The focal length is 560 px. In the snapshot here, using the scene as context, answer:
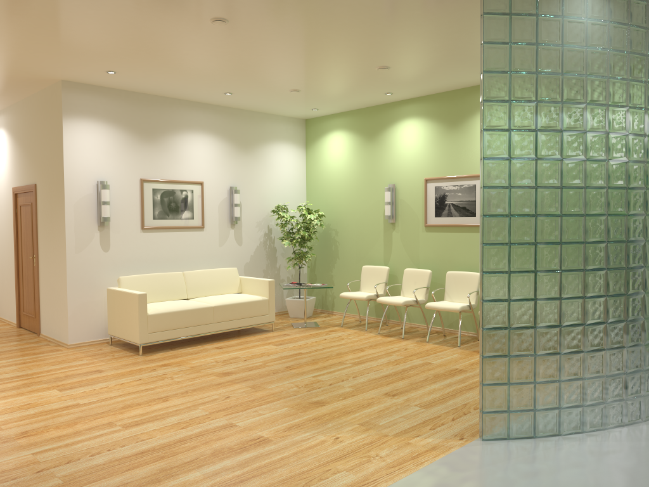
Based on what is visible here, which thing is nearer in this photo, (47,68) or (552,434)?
(552,434)

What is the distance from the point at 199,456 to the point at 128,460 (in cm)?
46

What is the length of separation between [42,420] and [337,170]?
6.02m

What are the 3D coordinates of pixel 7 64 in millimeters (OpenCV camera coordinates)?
(-3551, -1997, 6292)

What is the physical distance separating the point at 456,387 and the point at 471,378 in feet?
1.20

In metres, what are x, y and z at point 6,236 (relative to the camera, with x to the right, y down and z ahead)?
(-5.01, -0.11, 8.84)

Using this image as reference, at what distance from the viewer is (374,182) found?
28.7ft

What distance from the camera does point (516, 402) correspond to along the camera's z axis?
4020 millimetres

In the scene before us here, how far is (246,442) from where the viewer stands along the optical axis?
13.2 ft

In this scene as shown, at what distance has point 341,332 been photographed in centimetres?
793

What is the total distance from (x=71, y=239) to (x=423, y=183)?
480 centimetres

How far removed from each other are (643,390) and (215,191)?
6.22m

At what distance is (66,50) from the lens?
19.0 feet

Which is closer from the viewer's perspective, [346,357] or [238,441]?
[238,441]

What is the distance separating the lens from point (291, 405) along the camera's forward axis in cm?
481

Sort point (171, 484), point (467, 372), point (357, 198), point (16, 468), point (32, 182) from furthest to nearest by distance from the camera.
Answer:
point (357, 198) > point (32, 182) > point (467, 372) > point (16, 468) > point (171, 484)

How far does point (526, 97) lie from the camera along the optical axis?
394cm

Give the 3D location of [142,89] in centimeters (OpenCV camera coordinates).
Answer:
(-243, -206, 752)

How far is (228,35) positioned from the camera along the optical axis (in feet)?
17.6

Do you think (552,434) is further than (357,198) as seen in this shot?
No

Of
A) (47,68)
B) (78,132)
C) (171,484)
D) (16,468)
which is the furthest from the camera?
(78,132)

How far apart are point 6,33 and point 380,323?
18.1ft

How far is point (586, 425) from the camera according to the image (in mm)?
4132
